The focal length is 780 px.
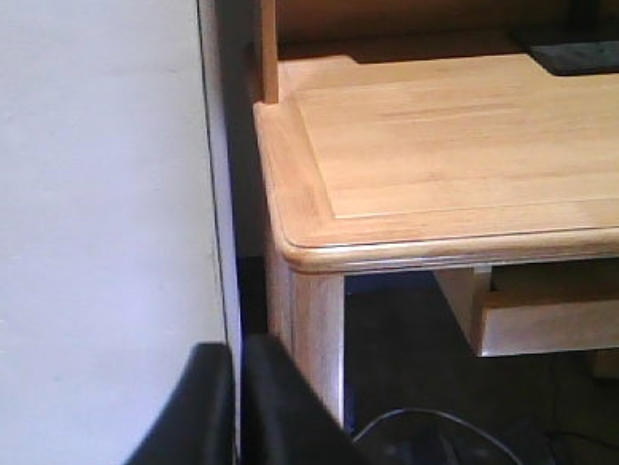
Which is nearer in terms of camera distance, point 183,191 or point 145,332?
point 183,191

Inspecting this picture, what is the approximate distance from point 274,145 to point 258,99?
127mm

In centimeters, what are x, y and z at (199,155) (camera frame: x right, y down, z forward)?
(-11.4, -8.0, 81.4)

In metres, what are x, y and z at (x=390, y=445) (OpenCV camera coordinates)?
(0.137, 0.364, 1.398)

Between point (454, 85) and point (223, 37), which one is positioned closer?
point (454, 85)

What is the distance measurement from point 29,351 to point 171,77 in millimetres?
375

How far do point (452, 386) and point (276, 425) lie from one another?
4.837 ft

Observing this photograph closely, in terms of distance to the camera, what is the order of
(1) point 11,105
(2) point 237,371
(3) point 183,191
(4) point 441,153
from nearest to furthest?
(2) point 237,371, (4) point 441,153, (1) point 11,105, (3) point 183,191

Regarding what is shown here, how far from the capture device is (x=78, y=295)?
879 millimetres

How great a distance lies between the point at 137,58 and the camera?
75.6cm

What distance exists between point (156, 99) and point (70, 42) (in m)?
0.10

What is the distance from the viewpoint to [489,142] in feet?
2.31

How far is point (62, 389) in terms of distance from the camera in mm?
937

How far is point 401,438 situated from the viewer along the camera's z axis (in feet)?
4.62

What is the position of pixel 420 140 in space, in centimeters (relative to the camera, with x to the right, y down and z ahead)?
(9.9, -8.2, 71.2)

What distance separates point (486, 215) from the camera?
1.947 feet

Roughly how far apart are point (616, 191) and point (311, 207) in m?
0.23

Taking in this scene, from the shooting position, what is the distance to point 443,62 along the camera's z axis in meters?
0.90

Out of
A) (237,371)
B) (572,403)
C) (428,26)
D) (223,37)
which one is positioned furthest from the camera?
(572,403)

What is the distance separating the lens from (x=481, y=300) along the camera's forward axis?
61.1 cm

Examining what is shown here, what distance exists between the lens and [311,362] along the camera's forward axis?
629 millimetres

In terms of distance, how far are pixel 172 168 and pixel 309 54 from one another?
24.5cm

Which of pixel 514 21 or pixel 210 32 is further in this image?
pixel 514 21
